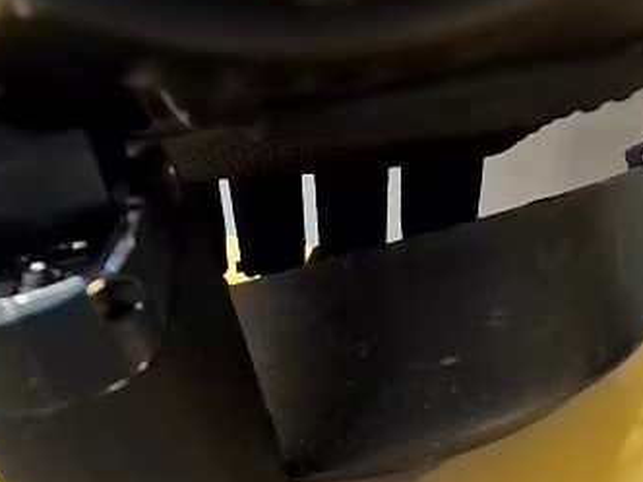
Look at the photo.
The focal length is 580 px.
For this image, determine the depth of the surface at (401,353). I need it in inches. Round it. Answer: 3 inches
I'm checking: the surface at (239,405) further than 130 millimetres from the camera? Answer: no
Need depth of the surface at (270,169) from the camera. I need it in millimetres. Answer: 74 millimetres
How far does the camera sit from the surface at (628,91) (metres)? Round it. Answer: 0.07 metres
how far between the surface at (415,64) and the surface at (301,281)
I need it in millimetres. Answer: 40 millimetres
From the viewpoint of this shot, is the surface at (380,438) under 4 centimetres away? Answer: no
